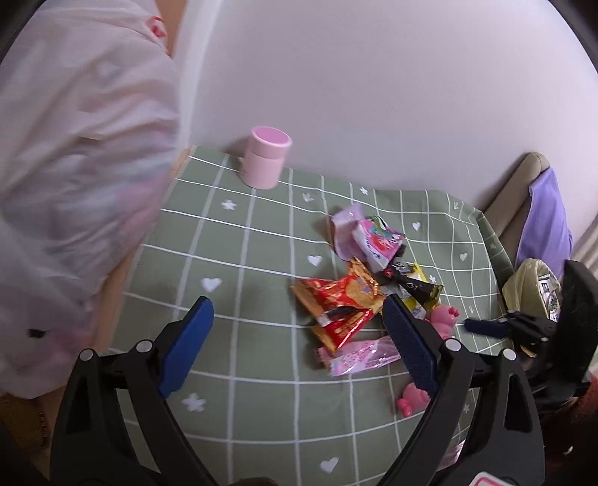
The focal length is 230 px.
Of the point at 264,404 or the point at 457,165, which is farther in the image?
the point at 457,165

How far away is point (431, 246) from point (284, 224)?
0.27 m

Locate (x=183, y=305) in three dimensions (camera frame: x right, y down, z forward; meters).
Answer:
(-0.097, 0.056, 0.174)

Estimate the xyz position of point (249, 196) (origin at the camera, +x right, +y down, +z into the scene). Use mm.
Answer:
(-61, -56, 287)

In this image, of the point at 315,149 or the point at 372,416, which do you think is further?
the point at 315,149

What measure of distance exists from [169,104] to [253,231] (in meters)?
0.16

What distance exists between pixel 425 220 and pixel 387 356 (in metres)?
0.27

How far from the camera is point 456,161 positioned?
33.0 centimetres

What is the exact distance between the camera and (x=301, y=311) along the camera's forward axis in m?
0.21

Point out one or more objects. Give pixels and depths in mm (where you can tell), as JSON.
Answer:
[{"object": "lined bin", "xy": [531, 292]}, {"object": "red-orange wrapper", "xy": [336, 303], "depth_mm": 197}, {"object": "yellow-black packet", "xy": [415, 288], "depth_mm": 238}, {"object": "pink-purple packet", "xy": [370, 239], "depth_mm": 272}, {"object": "pink wrapper", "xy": [359, 355], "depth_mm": 183}, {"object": "green checked tablecloth", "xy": [262, 262], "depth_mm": 234}]

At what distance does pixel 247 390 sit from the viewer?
0.502 feet

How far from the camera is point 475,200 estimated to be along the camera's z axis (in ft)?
1.28

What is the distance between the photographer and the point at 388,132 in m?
0.30

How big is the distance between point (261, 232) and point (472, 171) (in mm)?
419

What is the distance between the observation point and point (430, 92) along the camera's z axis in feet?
0.83

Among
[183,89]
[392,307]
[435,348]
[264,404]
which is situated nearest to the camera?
[435,348]

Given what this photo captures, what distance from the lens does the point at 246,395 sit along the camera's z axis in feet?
0.49

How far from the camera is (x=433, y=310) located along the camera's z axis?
23.2 centimetres
